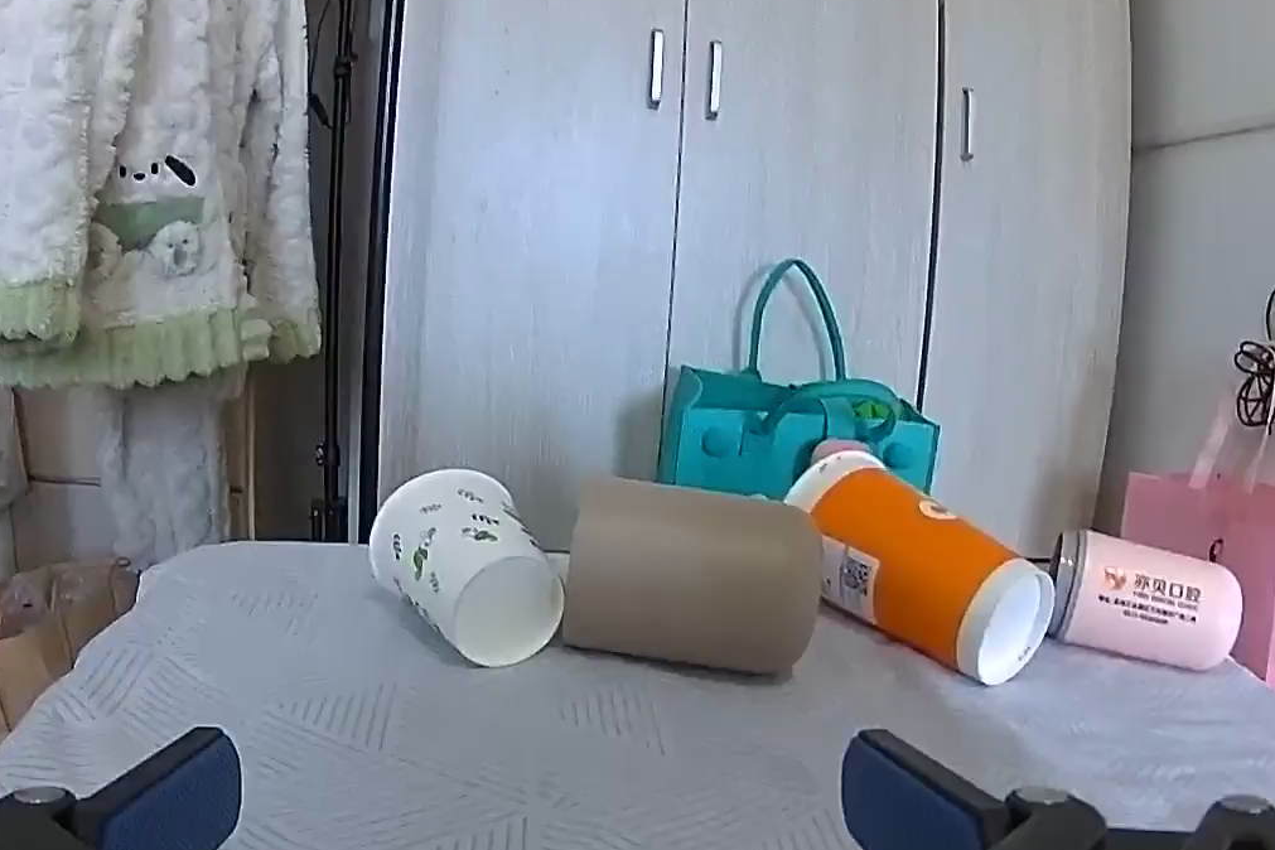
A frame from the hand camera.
If a printed copy of the photo were rotated by 180 degrees twice, where would the orange cup seen at [908, 566] be, right or left?
right
To avoid crossing, the arm entering from the image's left edge should take which object, the orange cup seen at [908, 566] or the pink bottle seen at [1139, 600]?
the orange cup
